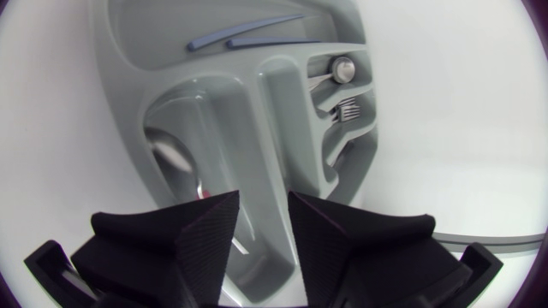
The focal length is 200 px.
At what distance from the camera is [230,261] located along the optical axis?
0.486 feet

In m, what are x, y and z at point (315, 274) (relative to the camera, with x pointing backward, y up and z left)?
(-0.065, -0.053, -0.020)

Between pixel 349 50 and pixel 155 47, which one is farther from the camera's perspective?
pixel 349 50

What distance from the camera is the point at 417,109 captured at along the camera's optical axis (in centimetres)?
47.4

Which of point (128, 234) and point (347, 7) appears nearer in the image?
point (128, 234)

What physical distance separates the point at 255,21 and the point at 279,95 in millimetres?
77

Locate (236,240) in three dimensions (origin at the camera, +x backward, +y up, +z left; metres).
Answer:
(-0.152, -0.083, 0.025)

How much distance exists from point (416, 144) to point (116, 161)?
2.397ft

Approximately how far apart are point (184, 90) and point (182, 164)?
0.044m

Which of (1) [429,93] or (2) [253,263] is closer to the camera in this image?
(2) [253,263]

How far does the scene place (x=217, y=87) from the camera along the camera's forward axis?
10.3 cm

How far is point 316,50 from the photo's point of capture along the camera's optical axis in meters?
0.142

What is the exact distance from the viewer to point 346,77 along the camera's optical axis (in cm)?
28.0

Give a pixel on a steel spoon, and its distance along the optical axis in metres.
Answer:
(171, 156), 0.098 metres

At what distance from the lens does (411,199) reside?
59.1cm

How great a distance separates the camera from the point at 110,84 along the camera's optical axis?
2.18 inches

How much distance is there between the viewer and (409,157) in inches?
21.64

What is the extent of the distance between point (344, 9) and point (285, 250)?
1.157 feet
